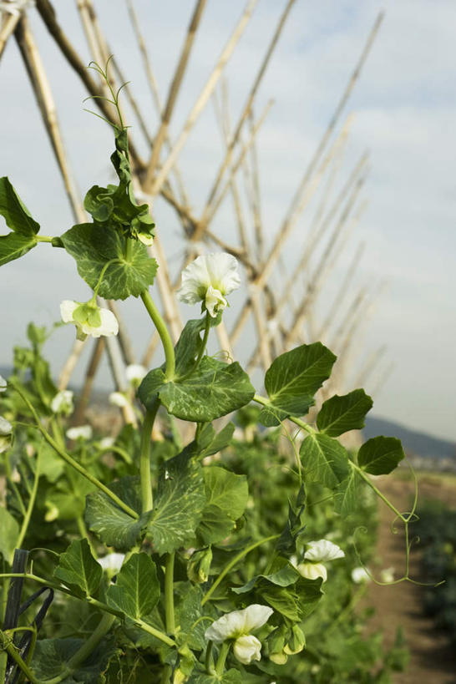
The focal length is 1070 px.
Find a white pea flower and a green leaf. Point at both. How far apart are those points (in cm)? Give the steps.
White pea flower: pixel (240, 630), depth ≈ 53.2 cm
Green leaf: pixel (200, 391), depth ≈ 55.3 cm
Gap across the image ≈ 12.1 cm
Depth gap = 55.3 - 53.2 = 2.1 cm
Distance = √(gap across the image² + depth gap²) = √(12.1² + 2.1²) = 12.3 cm
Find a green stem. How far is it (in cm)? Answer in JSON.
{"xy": [352, 463], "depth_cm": 59.8}
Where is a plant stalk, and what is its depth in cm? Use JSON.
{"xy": [147, 458], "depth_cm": 56.8}
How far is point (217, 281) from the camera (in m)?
0.561
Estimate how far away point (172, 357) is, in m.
0.567
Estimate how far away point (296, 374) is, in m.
0.577
